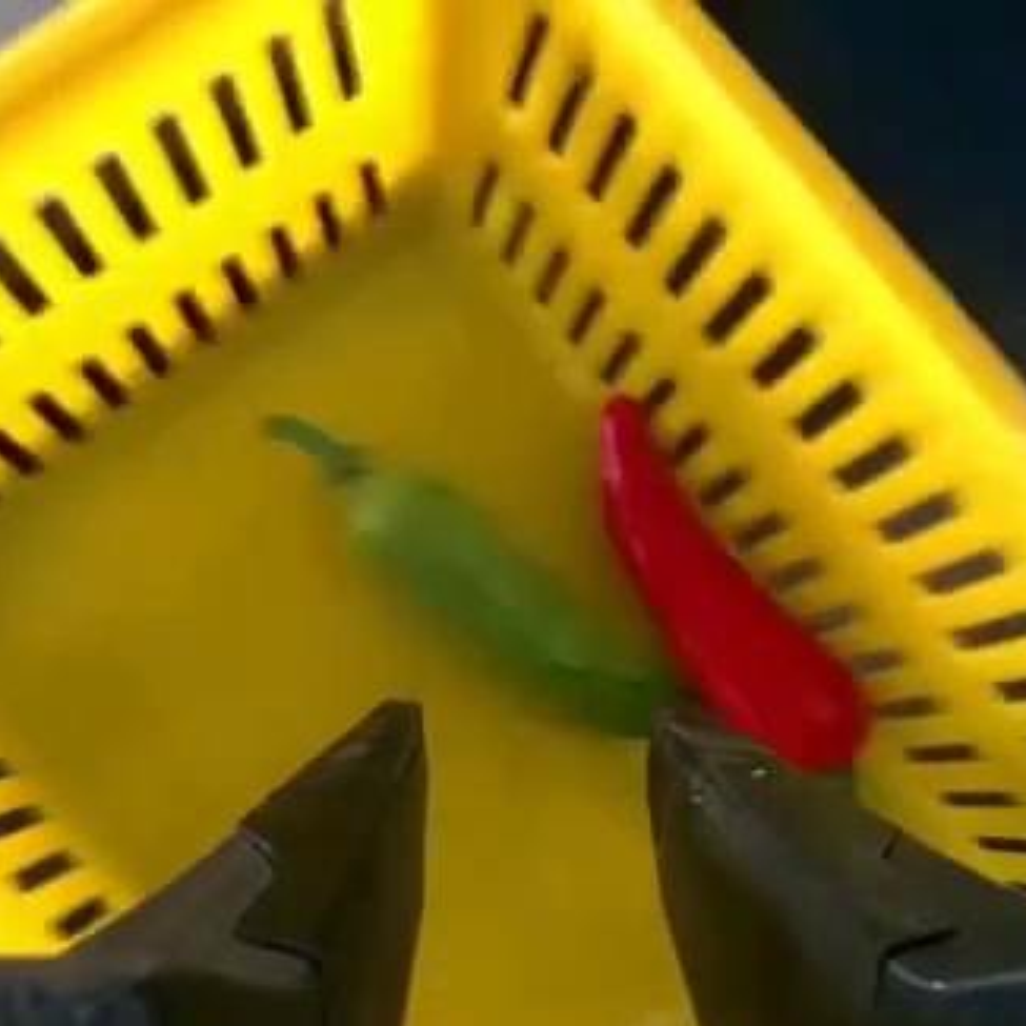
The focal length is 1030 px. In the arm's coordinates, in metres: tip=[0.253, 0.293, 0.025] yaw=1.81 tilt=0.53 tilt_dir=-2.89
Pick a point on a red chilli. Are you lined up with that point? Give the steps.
Red chilli: at (721, 617)
Spot straight below the gripper: (533, 756)
Gap right in the image: about 0.023 m
Gap up in the image: about 0.017 m
Image right, in the arm's axes = (cos(yaw), sin(yaw)) = (cos(1.81), sin(1.81)) = (-0.237, 0.972)
Image up, in the arm's axes = (-sin(yaw), cos(yaw)) = (-0.972, -0.237)
Move = gap right * image right + gap up * image up = 0.023 * (-0.237, 0.972) + 0.017 * (-0.972, -0.237) = (-0.022, 0.018) m
Target = tip + move = (0.253, 0.293) + (-0.022, 0.018) = (0.231, 0.311) m
Distance to move = sqrt((-0.022)^2 + 0.018^2) = 0.028 m
Lined up (within 0.02 m)? 0.028 >= 0.02, so no
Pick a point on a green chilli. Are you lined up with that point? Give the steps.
Green chilli: at (481, 591)
Spot straight below the gripper: (533, 756)
Gap right in the image: about -0.007 m
Gap up in the image: about 0.020 m
Image right, in the arm's axes = (cos(yaw), sin(yaw)) = (cos(1.81), sin(1.81)) = (-0.237, 0.972)
Image up, in the arm's axes = (-sin(yaw), cos(yaw)) = (-0.972, -0.237)
Move = gap right * image right + gap up * image up = -0.007 * (-0.237, 0.972) + 0.020 * (-0.972, -0.237) = (-0.018, -0.012) m
Target = tip + move = (0.253, 0.293) + (-0.018, -0.012) = (0.235, 0.281) m
Distance to move = sqrt((-0.018)^2 + (-0.012)^2) = 0.022 m
Lined up (within 0.02 m)? 0.022 >= 0.02, so no
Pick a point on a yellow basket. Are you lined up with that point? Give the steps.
Yellow basket: at (71, 475)
Spot straight below the gripper: (533, 756)
Gap right in the image: about -0.063 m
Gap up in the image: about 0.038 m
Image right, in the arm's axes = (cos(yaw), sin(yaw)) = (cos(1.81), sin(1.81)) = (-0.237, 0.972)
Image up, in the arm's axes = (-sin(yaw), cos(yaw)) = (-0.972, -0.237)
Move = gap right * image right + gap up * image up = -0.063 * (-0.237, 0.972) + 0.038 * (-0.972, -0.237) = (-0.022, -0.070) m
Target = tip + move = (0.253, 0.293) + (-0.022, -0.070) = (0.231, 0.223) m
Distance to move = sqrt((-0.022)^2 + (-0.070)^2) = 0.073 m
Lined up (within 0.02 m)? 0.073 >= 0.02, so no
